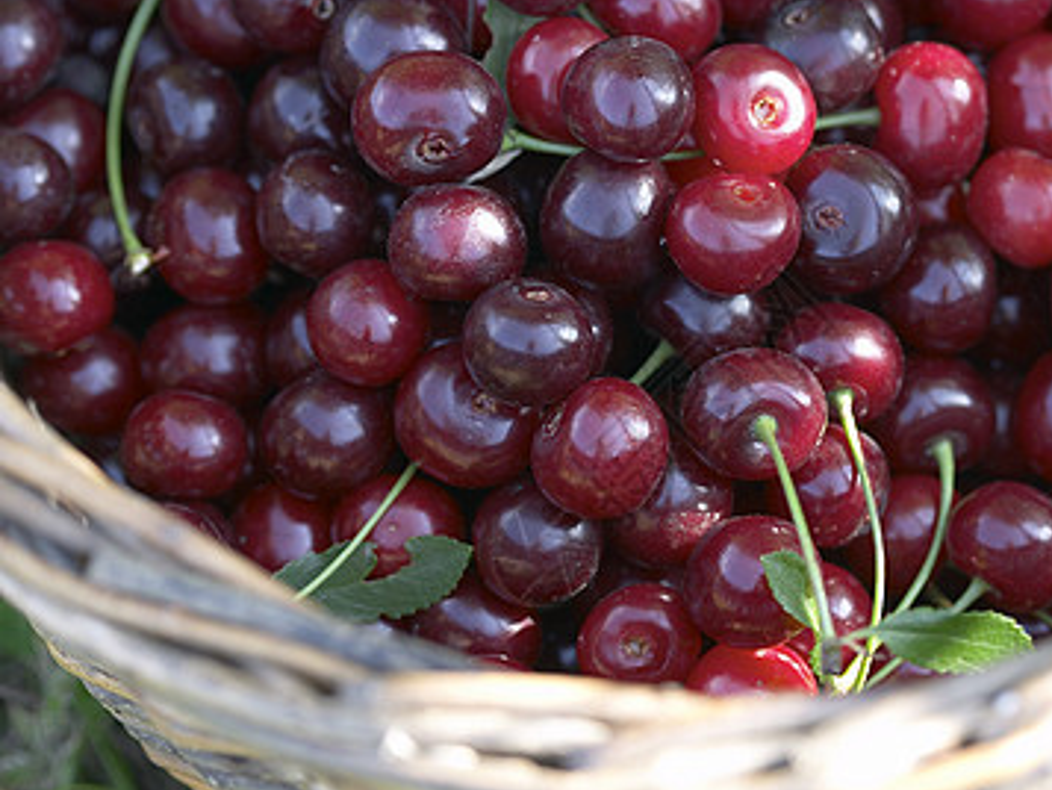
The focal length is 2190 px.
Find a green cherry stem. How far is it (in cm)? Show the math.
Pixel: (873, 529)
Opposite edges: (850, 390), (864, 685)
Size in the image = sqrt((864 - 850)^2 + (685 - 390)^2) = 295 px
True size: about 4.3 cm
Distance from the camera = focal length * true size / size in the image = 2190 * 4.3 / 295 = 31.9 cm
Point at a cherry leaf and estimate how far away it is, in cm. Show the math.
Pixel: (953, 638)
Opposite edges: (867, 632), (1029, 641)
Size in the image = sqrt((1029 - 867)^2 + (641 - 632)^2) = 162 px
True size: about 2.2 cm
Distance from the camera = focal length * true size / size in the image = 2190 * 2.2 / 162 = 29.7 cm
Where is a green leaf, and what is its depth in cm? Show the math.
Pixel: (393, 588)
Opposite edges: (310, 596), (467, 561)
Size in the image = sqrt((467 - 310)^2 + (596 - 561)^2) = 161 px
True size: about 2.3 cm
Distance from the camera = focal length * true size / size in the image = 2190 * 2.3 / 161 = 31.3 cm
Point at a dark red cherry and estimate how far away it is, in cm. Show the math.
Pixel: (744, 405)
Opposite edges: (682, 423), (826, 402)
Size in the image = sqrt((826 - 682)^2 + (423 - 402)^2) = 146 px
True size: about 2.1 cm
Distance from the camera = focal length * true size / size in the image = 2190 * 2.1 / 146 = 31.5 cm
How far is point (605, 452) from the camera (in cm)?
30.4
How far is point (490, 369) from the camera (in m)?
0.305
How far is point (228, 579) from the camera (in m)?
0.263
